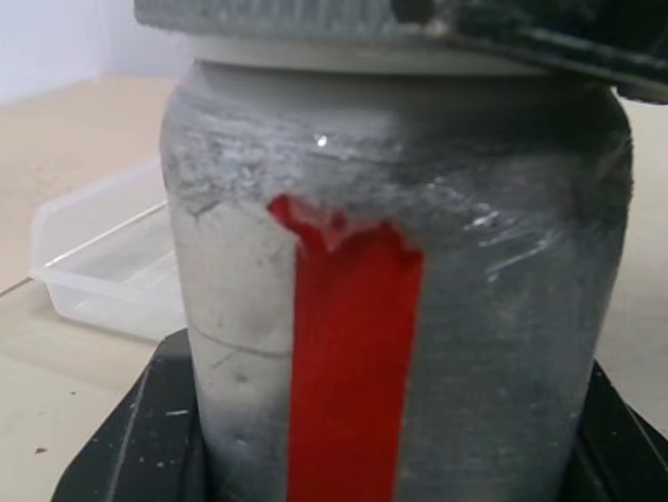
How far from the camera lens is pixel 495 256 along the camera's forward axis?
0.05 meters

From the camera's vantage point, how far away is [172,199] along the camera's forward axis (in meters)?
0.06

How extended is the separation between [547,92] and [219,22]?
0.091 ft

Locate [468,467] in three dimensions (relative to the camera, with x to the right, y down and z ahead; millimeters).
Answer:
(12, 20, 59)

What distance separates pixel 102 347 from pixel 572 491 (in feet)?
0.70

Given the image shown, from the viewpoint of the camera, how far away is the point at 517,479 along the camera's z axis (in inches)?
2.42

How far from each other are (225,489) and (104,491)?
0.01m

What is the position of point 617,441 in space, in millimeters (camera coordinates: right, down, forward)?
(29, 19, 67)

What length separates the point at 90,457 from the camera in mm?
63

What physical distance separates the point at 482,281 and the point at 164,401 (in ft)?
0.12

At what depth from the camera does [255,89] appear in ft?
0.18

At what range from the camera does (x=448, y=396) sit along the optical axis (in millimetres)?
56

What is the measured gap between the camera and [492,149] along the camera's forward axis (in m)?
0.05

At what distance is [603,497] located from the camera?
6.1 centimetres

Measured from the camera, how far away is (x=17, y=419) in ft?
0.69

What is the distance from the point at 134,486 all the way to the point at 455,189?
39 millimetres

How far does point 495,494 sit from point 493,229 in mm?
26

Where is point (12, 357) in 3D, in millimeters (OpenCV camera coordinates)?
(-125, 42, 247)
